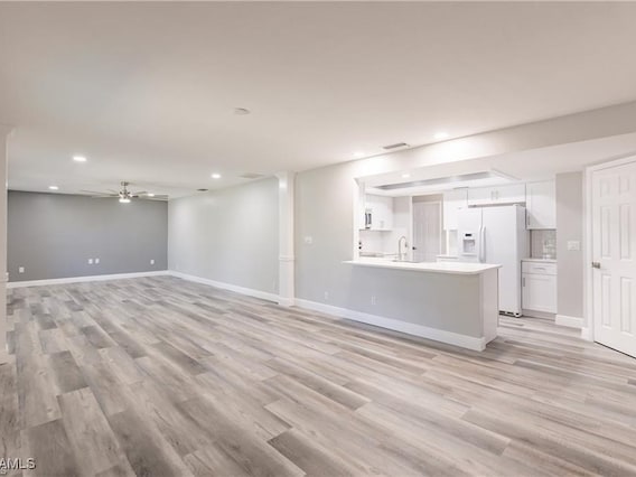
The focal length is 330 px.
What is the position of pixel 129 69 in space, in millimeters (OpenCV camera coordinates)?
(-1363, -1219, 2395)

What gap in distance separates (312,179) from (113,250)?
7173mm

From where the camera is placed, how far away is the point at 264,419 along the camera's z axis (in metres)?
2.46

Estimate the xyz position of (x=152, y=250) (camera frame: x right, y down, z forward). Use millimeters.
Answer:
(-5231, 369, 10505)

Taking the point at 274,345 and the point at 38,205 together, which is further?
the point at 38,205

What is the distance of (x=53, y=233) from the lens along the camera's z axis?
8.83 metres

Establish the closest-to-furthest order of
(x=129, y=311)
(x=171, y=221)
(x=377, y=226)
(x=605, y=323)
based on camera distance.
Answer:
(x=605, y=323)
(x=129, y=311)
(x=377, y=226)
(x=171, y=221)

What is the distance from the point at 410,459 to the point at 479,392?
1.18 meters

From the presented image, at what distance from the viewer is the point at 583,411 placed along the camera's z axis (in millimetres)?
2555

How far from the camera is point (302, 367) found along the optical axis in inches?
133

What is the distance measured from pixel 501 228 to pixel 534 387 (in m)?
3.32

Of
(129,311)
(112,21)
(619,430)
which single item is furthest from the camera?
(129,311)

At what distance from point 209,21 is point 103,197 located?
9.49 m

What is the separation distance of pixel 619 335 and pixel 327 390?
3.52m

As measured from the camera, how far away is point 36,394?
9.29 ft

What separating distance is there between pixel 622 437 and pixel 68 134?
19.1ft

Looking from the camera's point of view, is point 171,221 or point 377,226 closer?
point 377,226

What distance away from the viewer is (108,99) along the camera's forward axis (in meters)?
2.90

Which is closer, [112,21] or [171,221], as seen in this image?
[112,21]

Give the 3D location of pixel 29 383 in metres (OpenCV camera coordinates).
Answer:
(-2.65, 1.33, 3.04)

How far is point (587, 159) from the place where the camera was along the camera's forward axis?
4049mm

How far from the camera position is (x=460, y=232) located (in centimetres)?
613

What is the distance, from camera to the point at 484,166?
4.28 metres
